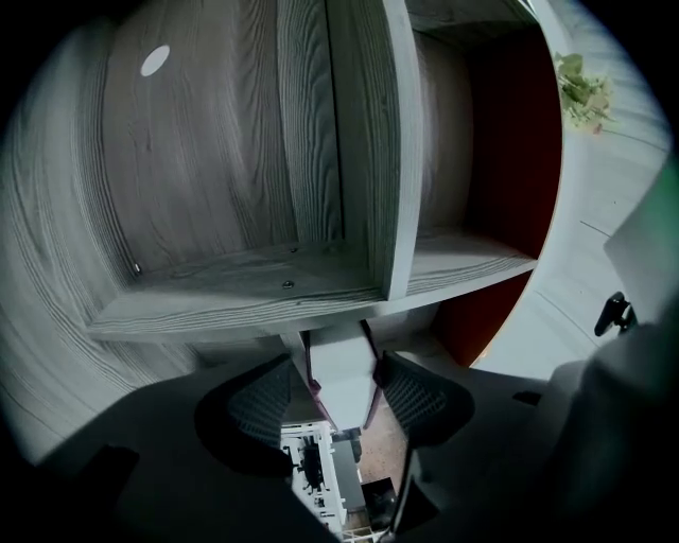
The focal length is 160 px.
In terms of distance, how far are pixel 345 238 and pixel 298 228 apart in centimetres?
5.4

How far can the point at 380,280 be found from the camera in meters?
0.094

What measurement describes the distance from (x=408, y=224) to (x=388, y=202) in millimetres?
14

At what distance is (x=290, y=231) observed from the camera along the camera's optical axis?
0.570ft

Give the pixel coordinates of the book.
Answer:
(341,370)

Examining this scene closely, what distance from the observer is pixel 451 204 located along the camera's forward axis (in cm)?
20.1

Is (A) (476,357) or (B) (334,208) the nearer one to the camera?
(B) (334,208)

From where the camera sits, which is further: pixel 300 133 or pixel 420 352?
pixel 420 352

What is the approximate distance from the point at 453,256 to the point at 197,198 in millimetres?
272

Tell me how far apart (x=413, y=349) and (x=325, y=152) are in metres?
0.380

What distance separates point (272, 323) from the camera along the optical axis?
3.08 inches

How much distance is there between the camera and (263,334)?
7.9cm

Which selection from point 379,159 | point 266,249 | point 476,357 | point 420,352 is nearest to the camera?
point 379,159

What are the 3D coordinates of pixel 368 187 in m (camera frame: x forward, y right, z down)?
(0.087, 0.017, -0.049)

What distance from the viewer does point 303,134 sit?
126mm

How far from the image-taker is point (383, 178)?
6.7 centimetres

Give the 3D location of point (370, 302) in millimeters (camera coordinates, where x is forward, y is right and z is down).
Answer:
(87, 17, 18)

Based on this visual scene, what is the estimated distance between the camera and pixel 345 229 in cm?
17.8
